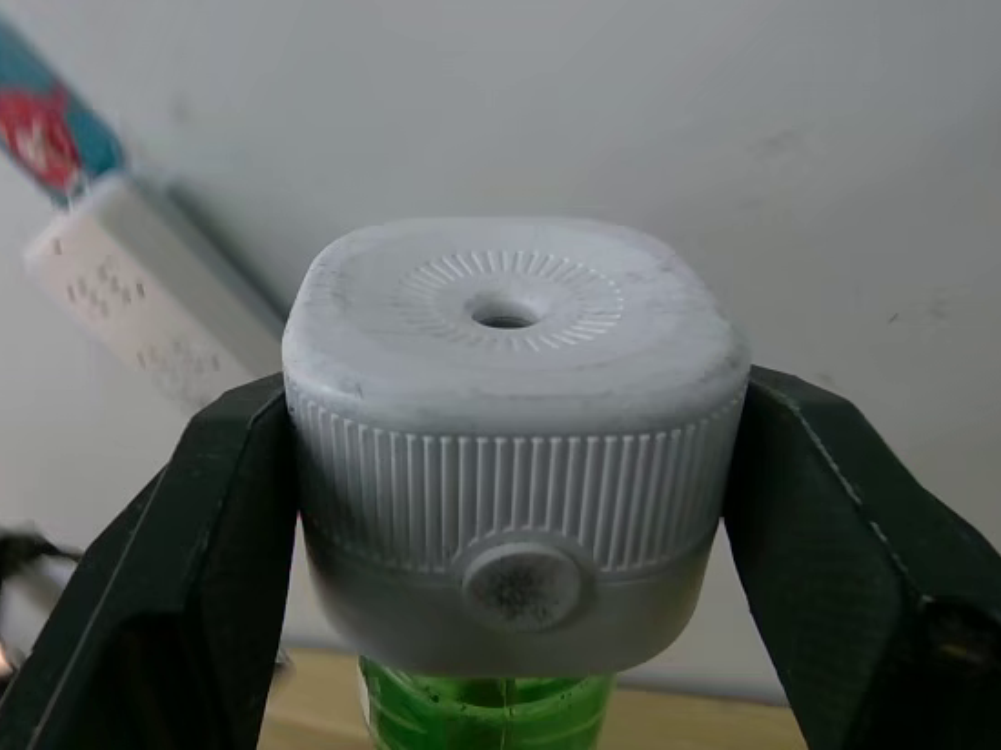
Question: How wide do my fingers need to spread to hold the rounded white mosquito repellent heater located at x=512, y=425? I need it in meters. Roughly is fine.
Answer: Roughly 0.05 meters

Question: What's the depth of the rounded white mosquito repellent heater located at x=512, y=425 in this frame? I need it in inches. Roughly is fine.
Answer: Roughly 3 inches

